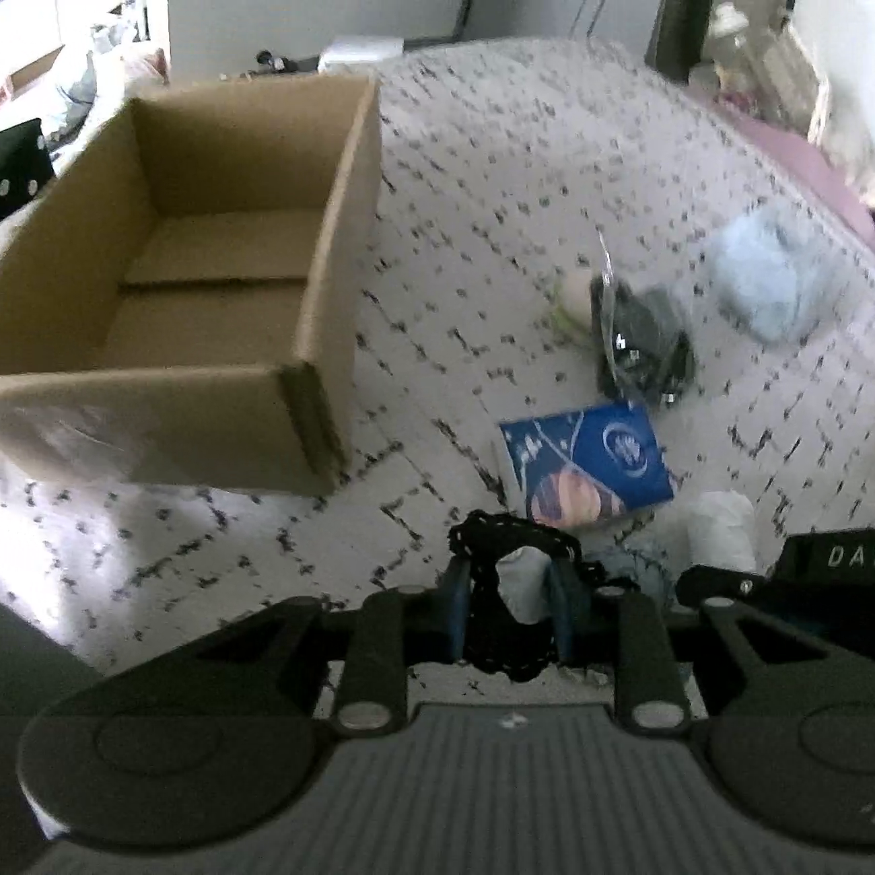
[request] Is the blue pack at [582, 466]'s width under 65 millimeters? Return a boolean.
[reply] True
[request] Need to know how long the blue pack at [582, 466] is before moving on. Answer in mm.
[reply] I'd put the blue pack at [582, 466] at 74 millimeters.
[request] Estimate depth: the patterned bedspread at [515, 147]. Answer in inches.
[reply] The patterned bedspread at [515, 147] sits about 13.7 inches away.
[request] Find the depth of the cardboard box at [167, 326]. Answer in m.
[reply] Approximately 0.215 meters.
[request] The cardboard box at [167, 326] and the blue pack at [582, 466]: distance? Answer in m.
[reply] roughly 0.226 meters
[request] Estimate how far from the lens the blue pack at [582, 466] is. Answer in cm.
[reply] About 21.3 centimeters from the camera.
